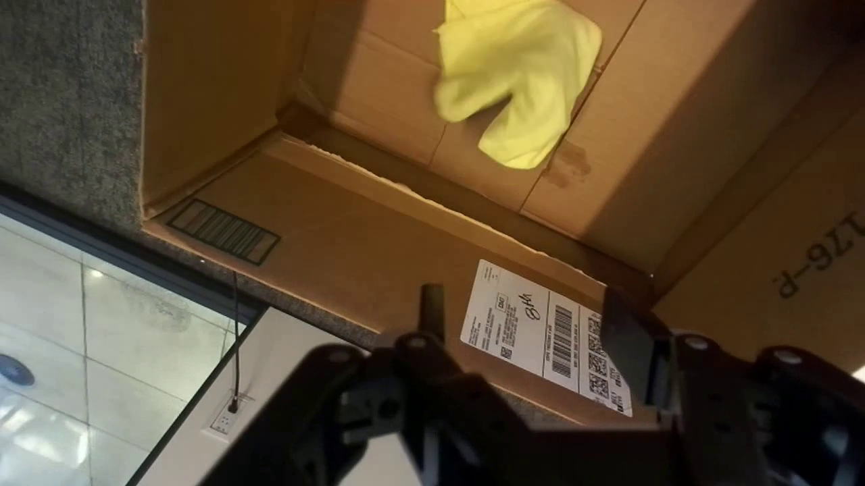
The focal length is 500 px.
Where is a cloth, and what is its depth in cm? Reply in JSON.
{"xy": [533, 61], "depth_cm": 45.1}
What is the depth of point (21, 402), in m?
2.574
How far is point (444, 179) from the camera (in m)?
0.581
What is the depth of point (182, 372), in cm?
208.8
